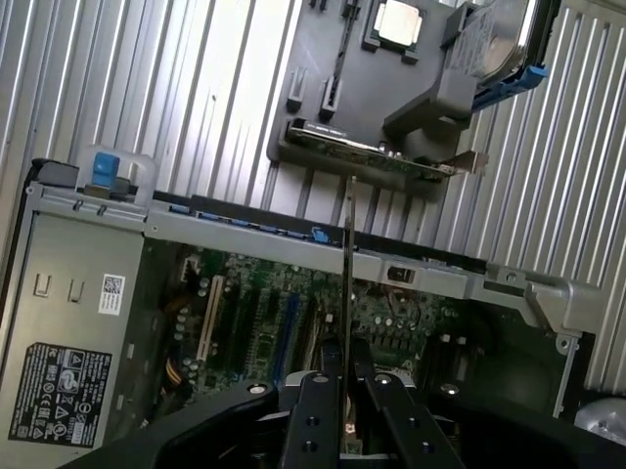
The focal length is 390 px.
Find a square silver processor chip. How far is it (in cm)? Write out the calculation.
Pixel: (398, 20)
Opposite edges: (377, 17), (420, 28)
Apparent size = sqrt((420 - 377)**2 + (28 - 17)**2) = 44 px
Real size ~ 4.9 cm
Distance = focal length * real size / apparent size = 390 * 4.9 / 44 = 43.4 cm
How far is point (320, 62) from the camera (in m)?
0.408
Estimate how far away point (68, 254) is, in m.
0.236
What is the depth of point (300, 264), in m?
0.255
